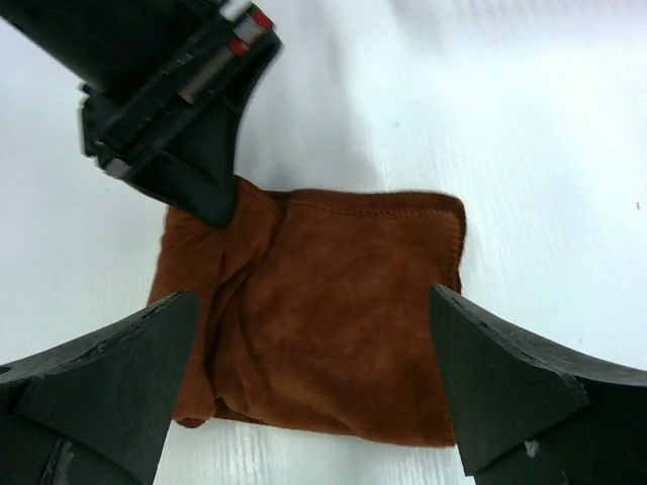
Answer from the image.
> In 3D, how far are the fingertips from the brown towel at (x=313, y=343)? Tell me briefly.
Close to 0.105 m.
